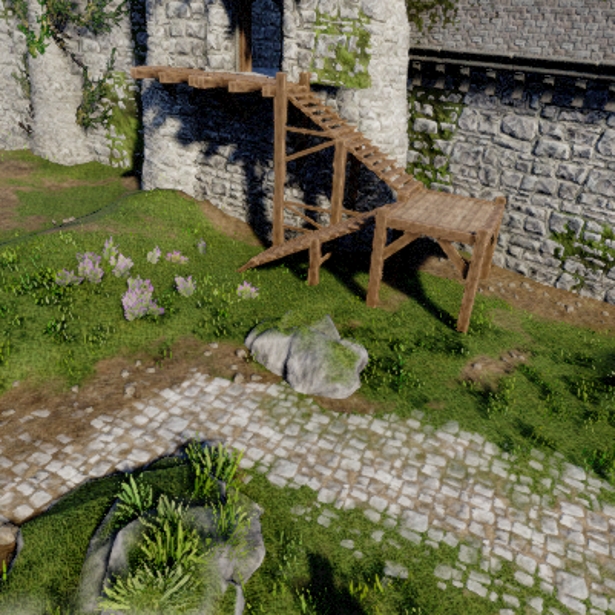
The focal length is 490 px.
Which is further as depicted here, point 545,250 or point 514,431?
point 545,250

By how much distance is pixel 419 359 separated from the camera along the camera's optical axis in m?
13.7

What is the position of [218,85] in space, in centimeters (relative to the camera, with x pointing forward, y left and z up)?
(1797, 318, 812)

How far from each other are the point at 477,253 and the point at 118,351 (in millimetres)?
10161

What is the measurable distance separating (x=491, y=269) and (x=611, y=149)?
564 cm

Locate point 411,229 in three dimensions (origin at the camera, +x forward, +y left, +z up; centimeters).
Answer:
(1411, -309, 231)

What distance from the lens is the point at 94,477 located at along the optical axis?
994cm

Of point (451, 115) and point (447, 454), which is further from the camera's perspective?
point (451, 115)

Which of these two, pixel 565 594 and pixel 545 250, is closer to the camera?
pixel 565 594

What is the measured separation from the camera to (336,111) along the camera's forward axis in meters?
17.8

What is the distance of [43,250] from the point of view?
1654cm

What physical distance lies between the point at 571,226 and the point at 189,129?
1573 cm

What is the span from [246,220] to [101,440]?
40.9ft

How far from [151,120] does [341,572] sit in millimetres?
19171

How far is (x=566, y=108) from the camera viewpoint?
1527 cm

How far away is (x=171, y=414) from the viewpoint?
11568mm

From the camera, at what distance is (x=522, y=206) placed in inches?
681

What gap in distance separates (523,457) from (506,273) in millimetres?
9342

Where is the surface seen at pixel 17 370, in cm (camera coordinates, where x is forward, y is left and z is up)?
(1243, 689, -148)

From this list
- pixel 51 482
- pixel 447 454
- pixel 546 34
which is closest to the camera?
pixel 51 482

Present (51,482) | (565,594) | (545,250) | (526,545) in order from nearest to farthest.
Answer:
(565,594) < (526,545) < (51,482) < (545,250)

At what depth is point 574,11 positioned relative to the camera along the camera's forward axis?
546 inches

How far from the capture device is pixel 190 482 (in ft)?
29.1
